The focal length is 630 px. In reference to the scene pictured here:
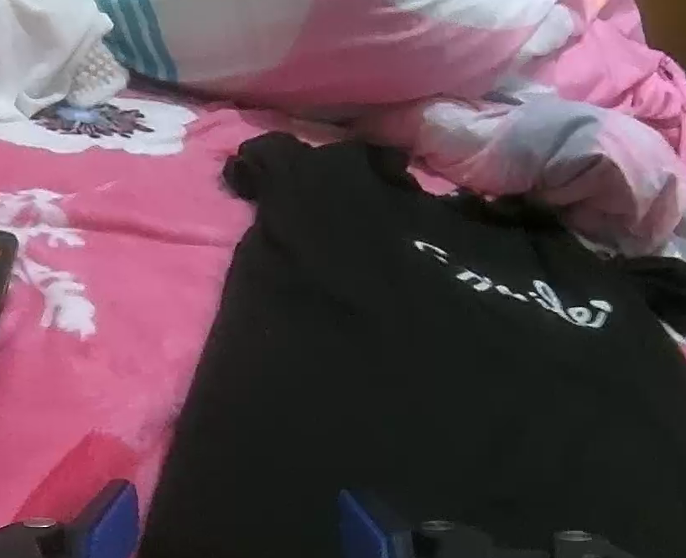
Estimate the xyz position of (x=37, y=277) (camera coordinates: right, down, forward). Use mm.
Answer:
(-139, -3, 264)

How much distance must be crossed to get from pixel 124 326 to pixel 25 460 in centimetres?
9.0

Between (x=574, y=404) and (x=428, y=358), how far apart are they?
93mm

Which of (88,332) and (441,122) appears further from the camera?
(441,122)

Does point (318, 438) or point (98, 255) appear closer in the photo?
point (318, 438)

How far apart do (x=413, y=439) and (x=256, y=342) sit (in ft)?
0.26

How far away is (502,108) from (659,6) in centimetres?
220.4

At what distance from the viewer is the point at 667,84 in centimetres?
93.7

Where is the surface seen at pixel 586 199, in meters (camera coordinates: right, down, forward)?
(0.280, -0.095, 0.679)

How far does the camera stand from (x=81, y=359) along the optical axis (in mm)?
225

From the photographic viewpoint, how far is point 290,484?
0.667 feet

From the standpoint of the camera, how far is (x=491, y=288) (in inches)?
17.28

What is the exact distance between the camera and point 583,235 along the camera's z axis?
71.7 centimetres

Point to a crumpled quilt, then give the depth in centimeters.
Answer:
(361,16), 63.4 centimeters

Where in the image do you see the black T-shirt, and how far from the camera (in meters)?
(470,402), 0.294 meters

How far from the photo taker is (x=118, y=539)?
10.9 centimetres

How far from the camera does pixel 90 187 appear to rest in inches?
15.18

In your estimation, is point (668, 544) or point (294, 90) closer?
point (668, 544)

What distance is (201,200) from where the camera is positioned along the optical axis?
0.42 m
